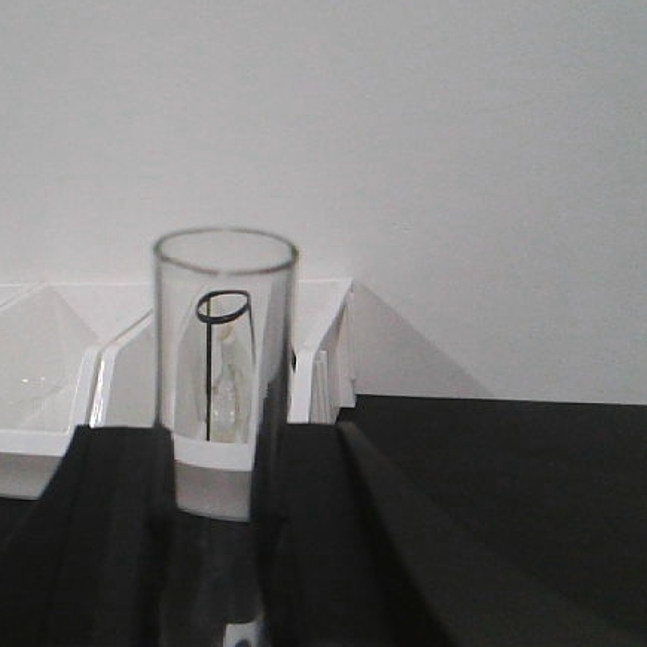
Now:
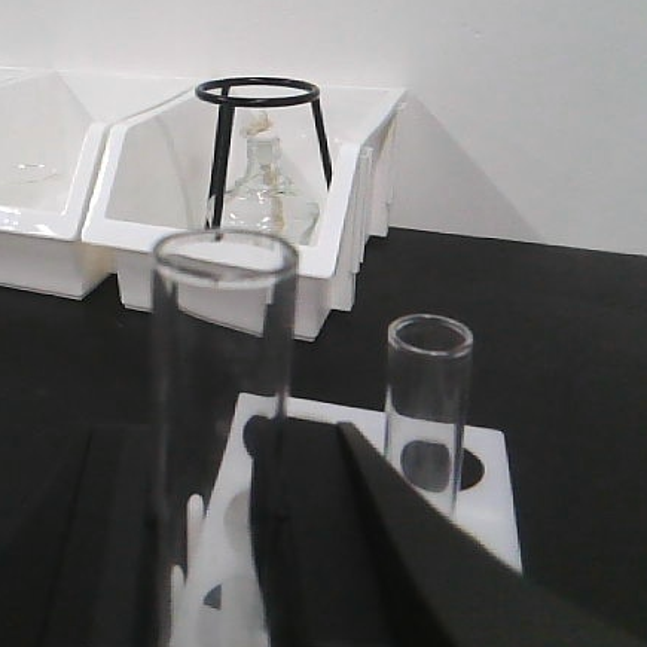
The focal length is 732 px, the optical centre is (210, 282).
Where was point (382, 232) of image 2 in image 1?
[351, 403]
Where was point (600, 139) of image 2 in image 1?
[524, 307]
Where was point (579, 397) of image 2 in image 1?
[533, 558]
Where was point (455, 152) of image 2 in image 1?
[405, 327]
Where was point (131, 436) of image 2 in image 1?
on the gripper
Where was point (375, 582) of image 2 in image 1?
on the gripper
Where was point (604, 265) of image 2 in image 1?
[550, 417]
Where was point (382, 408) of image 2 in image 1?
hidden
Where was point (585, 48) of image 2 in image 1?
[496, 235]
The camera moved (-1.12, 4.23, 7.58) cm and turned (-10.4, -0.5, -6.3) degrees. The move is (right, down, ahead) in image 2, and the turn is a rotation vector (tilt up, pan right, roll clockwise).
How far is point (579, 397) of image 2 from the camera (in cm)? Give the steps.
Match in image 1: (533, 558)
Lens distortion: small
Corrected for the turn = (533, 558) rotated by (10.4, 0.5, 6.3) degrees = (500, 447)
Parallax in x = 500 - 579 = -79 px
Pixels from centre = 500 - 210 = 290 px
Depth = (focal length * move right - pixels from centre * move ahead) / parallax = (732 * (-1.12) - 290 * 7.58) / (-79) = (-819.84 - 2198.2) / (-79) = -3018.04 / (-79) = 38.2 cm
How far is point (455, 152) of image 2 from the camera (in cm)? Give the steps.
Match in image 1: (405, 327)
Lens distortion: small
Corrected for the turn = (405, 327) rotated by (10.4, 0.5, 6.3) degrees = (414, 216)
Parallax in y = 216 - 152 = 64 px
Pixels from centre = 216 - 282 = -66 px
Depth = (focal length * move down - pixels from centre * move ahead) / parallax = (732 * 4.23 - (-66) * 7.58) / 64 = (3096.36 - (-500.28)) / 64 = 3596.64 / 64 = 56.2 cm
